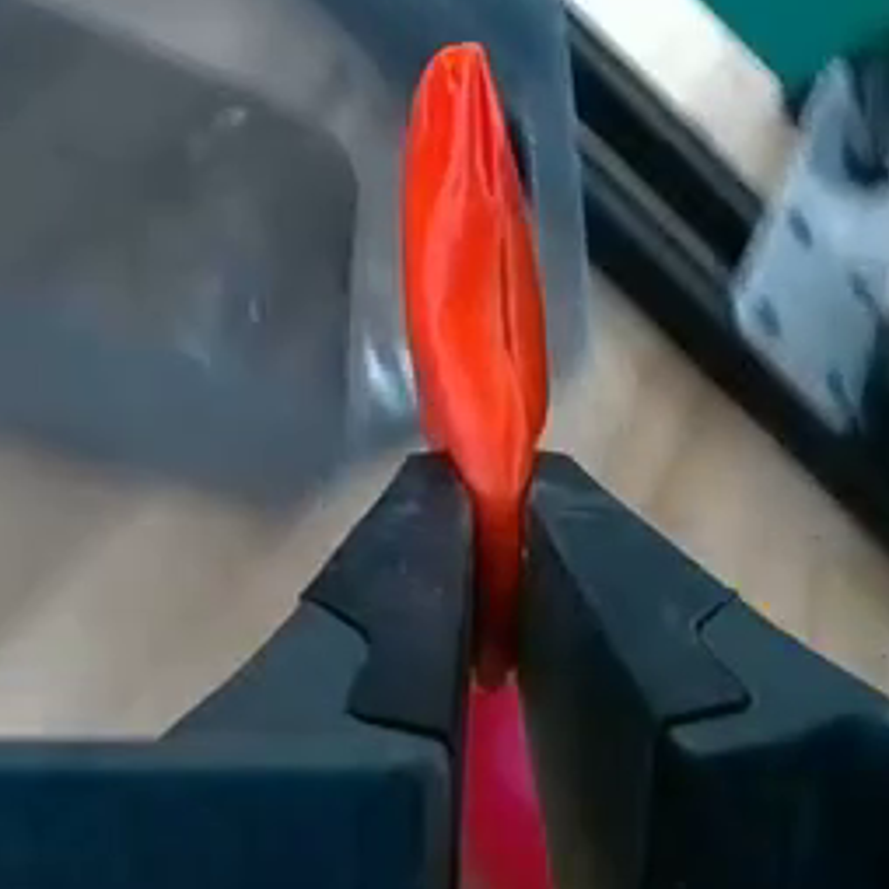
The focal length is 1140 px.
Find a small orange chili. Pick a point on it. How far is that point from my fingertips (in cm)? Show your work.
Where the fingertips would meet: at (490, 516), depth ~ 11.0 cm
Small orange chili: at (467, 225), depth ~ 10.4 cm
Forward = object depth - fingertip depth = 10.4 - 11.0 = -0.6 cm
Right of the fingertips ~ -0.3 cm
Down from the fingertips ~ -2.7 cm
Distance = sqrt(forward**2 + right**2 + down**2) = sqrt((-0.6)**2 + (-0.3)**2 + (-2.7)**2) = 2.8 cm
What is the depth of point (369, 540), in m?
0.084
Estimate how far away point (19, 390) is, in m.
0.226
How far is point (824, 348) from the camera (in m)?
0.362
